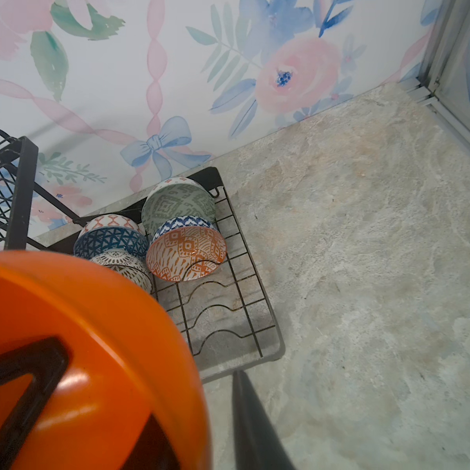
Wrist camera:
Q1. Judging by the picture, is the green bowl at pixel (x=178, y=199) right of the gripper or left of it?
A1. Left.

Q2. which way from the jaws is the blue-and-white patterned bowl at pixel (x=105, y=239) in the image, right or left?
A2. Left.

